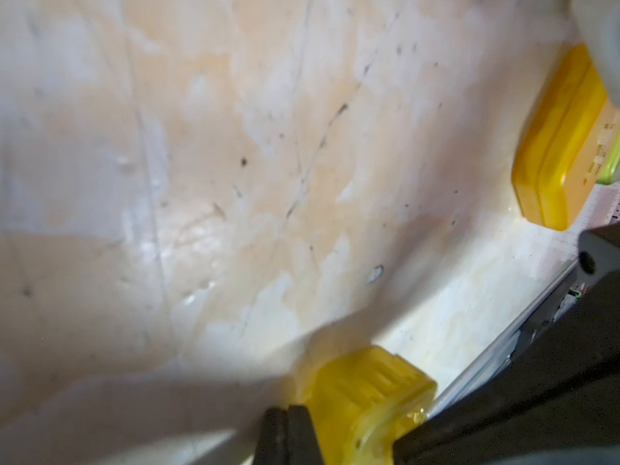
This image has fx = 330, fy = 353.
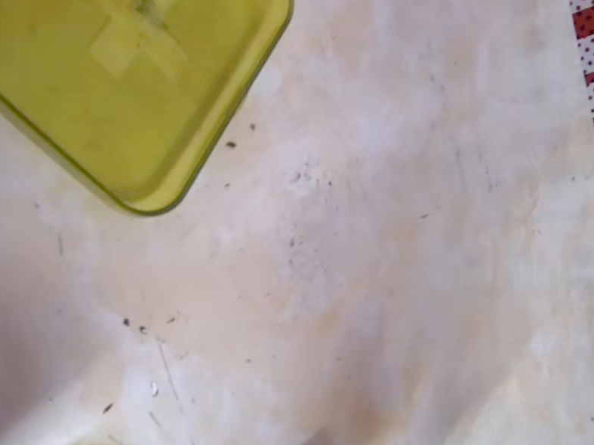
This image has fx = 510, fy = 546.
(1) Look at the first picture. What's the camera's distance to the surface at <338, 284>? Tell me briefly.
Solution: 9.8 cm from the camera.
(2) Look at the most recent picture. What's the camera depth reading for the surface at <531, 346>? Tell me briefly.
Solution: Maybe 31.0 cm.
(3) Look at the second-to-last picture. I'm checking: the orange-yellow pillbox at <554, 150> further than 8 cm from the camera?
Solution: Yes
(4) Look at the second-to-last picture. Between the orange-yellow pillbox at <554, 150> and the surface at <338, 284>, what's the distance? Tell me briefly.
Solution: Estimated: 12.5 cm.
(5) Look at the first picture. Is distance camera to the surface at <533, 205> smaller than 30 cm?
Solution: Yes
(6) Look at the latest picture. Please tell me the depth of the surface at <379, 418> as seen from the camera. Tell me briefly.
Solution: It's roughly 21.0 cm from the lens.
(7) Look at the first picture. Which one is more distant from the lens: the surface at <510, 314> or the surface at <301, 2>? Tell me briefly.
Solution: The surface at <510, 314> lies farther out.
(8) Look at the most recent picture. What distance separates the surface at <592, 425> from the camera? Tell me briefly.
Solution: It's 36.5 cm away.
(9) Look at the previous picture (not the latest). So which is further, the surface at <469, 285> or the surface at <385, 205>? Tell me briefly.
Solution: Farther: the surface at <469, 285>
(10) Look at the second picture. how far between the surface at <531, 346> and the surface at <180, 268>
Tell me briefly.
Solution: Just about 23.8 cm.
